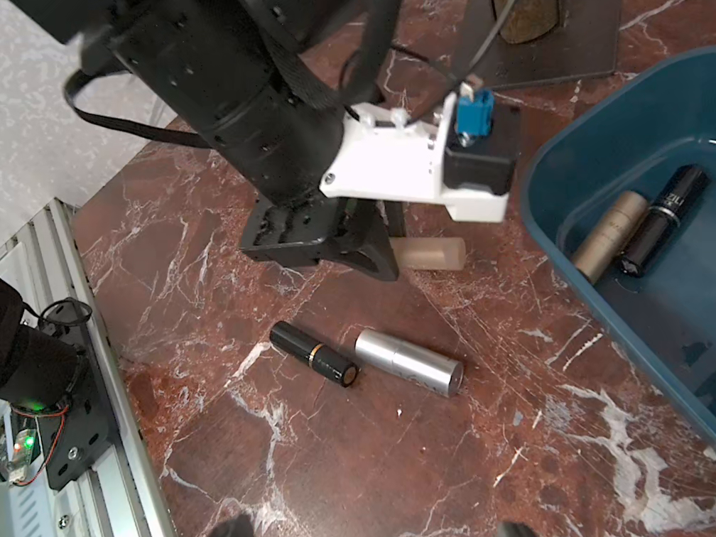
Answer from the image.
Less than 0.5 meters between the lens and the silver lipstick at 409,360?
yes
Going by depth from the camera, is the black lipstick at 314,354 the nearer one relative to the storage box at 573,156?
no
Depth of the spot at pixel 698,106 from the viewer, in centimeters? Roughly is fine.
31
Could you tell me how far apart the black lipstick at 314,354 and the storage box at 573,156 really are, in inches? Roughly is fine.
9
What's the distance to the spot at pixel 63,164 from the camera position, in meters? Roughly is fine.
0.68
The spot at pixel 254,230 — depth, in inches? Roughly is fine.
11
